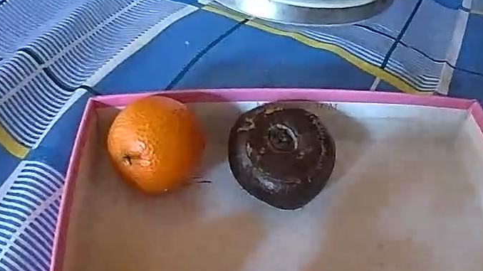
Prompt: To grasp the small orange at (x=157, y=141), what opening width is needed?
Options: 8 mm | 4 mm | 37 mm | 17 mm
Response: 37 mm

